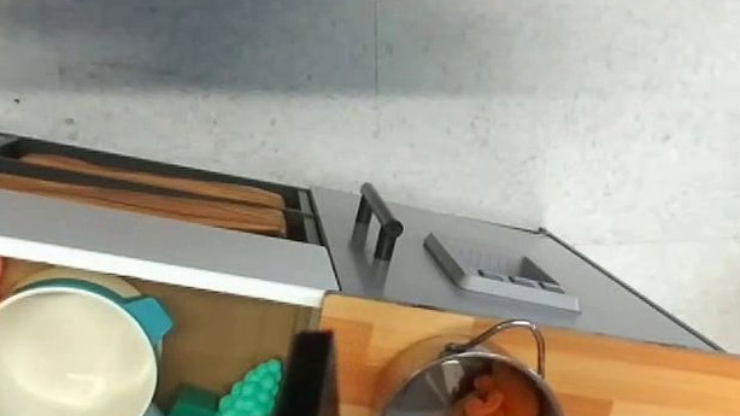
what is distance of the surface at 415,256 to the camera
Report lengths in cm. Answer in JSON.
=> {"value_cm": 81.9}
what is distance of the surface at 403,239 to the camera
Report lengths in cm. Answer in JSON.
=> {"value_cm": 90.2}
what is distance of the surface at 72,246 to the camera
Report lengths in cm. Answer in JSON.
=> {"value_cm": 60.1}
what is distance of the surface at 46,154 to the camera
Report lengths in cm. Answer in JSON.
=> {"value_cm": 108.4}
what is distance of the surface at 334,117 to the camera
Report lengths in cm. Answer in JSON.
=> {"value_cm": 115.5}
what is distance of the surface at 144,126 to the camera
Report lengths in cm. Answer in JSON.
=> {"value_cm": 113.7}
